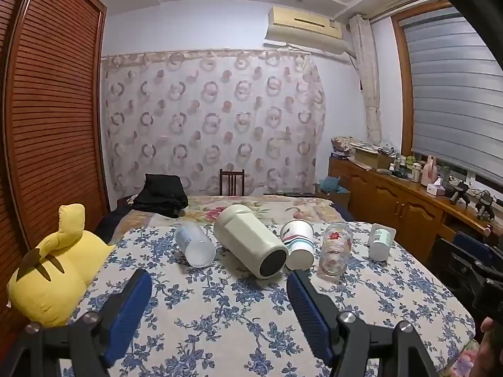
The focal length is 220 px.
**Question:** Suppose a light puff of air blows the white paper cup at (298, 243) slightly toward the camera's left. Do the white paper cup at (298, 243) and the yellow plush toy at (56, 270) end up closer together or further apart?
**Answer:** closer together

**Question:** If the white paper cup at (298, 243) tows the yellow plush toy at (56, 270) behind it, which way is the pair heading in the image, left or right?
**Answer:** right

